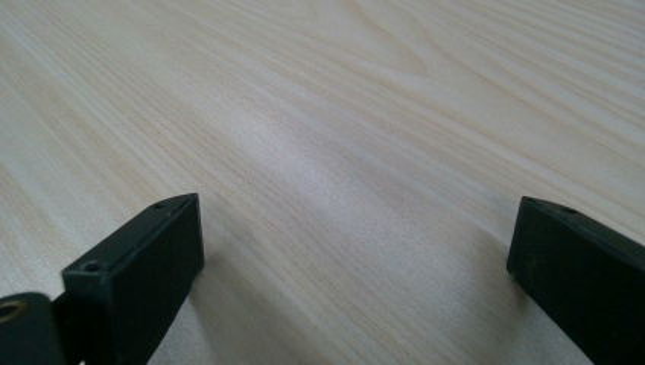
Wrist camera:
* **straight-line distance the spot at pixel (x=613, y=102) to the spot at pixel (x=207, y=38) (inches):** 6.6
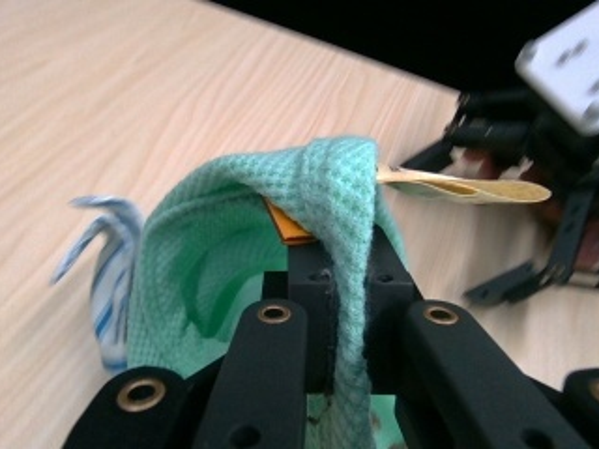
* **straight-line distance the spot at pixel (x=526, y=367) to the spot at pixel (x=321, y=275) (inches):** 7.6
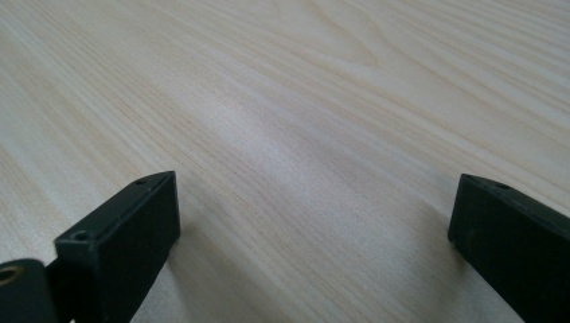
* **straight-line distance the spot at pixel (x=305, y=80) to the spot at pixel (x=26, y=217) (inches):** 4.6
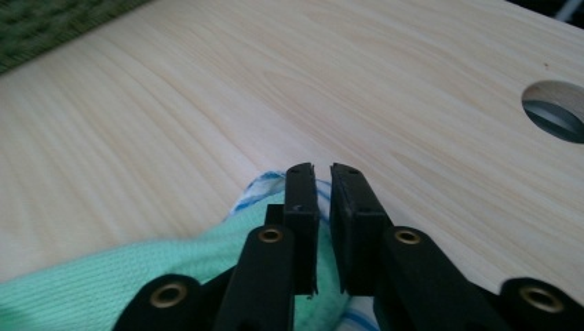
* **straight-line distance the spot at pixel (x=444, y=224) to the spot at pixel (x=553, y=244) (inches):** 1.9
